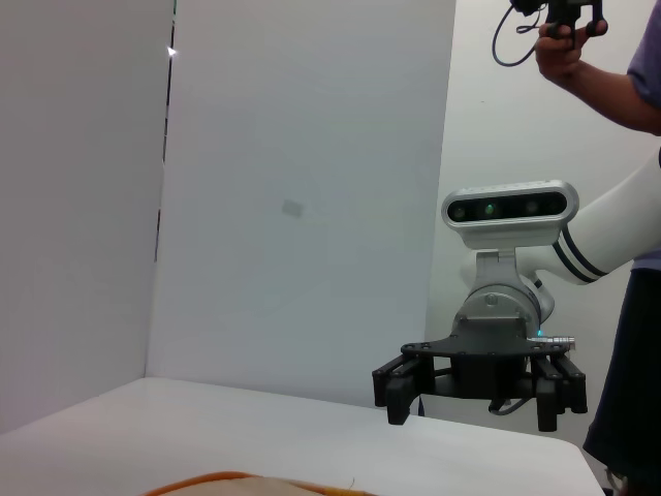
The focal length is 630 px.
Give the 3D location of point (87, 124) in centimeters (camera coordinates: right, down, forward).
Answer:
(-25.4, -13.6, 68.2)

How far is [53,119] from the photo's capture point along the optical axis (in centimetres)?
63.4

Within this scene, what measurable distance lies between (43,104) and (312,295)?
0.411 meters

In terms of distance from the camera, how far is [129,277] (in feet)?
2.652

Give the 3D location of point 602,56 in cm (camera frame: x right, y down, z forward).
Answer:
(68.7, -48.0, 156.7)

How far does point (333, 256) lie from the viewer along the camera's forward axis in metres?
0.861

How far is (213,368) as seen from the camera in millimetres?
887

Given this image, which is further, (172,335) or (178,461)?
(172,335)

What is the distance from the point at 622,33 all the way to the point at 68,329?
4.786ft

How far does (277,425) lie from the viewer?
2.368ft

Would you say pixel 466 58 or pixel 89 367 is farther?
pixel 466 58

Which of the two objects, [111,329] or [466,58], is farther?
[466,58]

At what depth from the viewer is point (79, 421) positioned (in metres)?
0.694

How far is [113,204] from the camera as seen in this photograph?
749mm

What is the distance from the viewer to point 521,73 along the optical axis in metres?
1.565

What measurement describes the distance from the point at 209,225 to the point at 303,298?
0.164m

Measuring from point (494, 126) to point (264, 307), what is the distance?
95.4 cm

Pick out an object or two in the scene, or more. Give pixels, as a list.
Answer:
- bag [249,484]
- controller [565,14]
